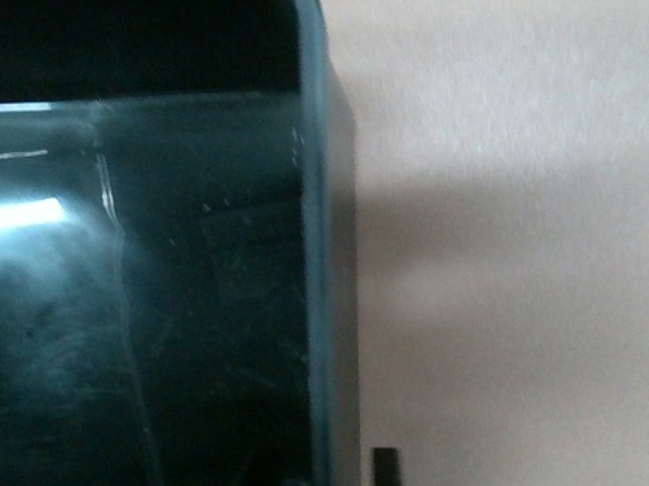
At what distance from the camera does point column 457, row 271 appear? I need it in inches. 7.4 in
Distance, point column 116, row 440 to point column 285, row 379? I need it in inches. 2.7 in
Tell which is farther away: point column 18, row 116 or point column 115, row 35. point column 18, row 116
Hey, which is nearer the camera, point column 86, row 29 or point column 285, row 379? point column 86, row 29
Not the pixel distance, the real one: how far is point column 18, row 116 from point column 115, row 35? I need it in inches. 3.6 in
